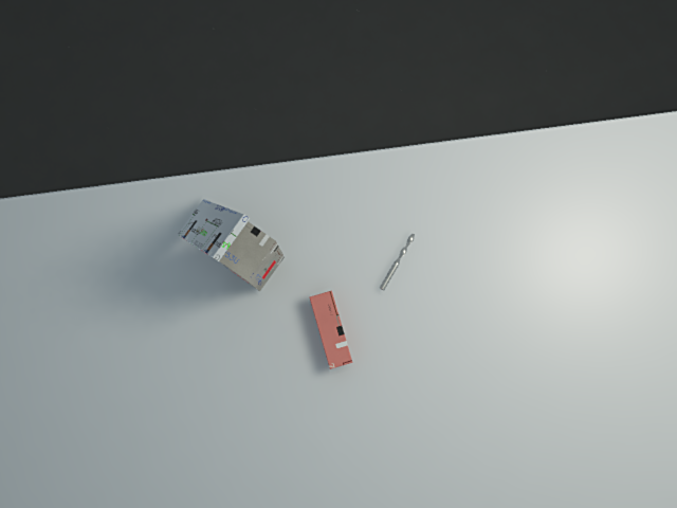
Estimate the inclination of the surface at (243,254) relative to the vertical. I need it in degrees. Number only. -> 90
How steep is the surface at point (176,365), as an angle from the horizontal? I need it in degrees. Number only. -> 0
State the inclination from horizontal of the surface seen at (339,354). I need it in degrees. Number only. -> 0
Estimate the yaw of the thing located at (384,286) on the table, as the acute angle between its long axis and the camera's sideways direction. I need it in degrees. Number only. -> 60
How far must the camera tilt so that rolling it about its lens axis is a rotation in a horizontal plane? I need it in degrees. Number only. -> 7
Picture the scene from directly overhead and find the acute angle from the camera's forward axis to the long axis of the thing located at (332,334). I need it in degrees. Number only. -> 16
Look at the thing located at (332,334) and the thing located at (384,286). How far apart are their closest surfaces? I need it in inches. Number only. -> 2.1
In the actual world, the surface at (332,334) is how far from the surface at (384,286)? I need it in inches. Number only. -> 3.3
